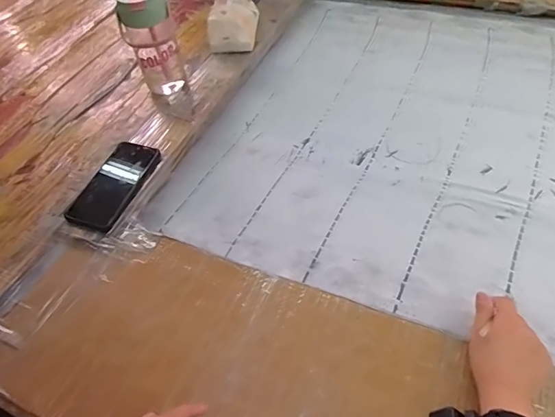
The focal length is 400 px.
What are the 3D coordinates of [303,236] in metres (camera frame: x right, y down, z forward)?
(0.040, 0.043, 0.609)

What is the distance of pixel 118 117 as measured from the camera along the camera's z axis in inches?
29.83

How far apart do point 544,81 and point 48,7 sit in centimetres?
121.6

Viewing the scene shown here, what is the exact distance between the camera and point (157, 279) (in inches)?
21.42

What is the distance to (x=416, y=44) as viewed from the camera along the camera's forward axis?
90.6 cm

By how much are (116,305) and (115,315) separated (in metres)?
0.014

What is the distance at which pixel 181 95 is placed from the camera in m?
0.785

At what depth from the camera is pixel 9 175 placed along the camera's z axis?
0.682m

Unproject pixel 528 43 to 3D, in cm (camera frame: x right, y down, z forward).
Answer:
(54.7, -35.9, 87.3)

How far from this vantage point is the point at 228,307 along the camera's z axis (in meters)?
0.515

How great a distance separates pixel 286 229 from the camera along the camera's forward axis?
24.64 inches

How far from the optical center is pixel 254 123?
800 mm

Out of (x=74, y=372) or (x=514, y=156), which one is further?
(x=514, y=156)

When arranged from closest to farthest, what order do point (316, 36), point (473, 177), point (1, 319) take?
point (1, 319), point (473, 177), point (316, 36)

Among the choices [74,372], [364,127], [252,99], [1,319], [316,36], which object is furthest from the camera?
[316,36]

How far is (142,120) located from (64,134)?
0.143 m

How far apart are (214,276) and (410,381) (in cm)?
27.0

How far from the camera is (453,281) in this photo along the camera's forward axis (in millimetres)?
540

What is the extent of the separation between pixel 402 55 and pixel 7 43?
939 millimetres

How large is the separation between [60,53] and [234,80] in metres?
0.430

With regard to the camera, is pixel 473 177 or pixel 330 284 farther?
pixel 473 177

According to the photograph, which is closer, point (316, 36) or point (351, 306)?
point (351, 306)

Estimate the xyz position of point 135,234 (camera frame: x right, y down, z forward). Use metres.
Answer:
(-0.209, 0.039, 0.589)
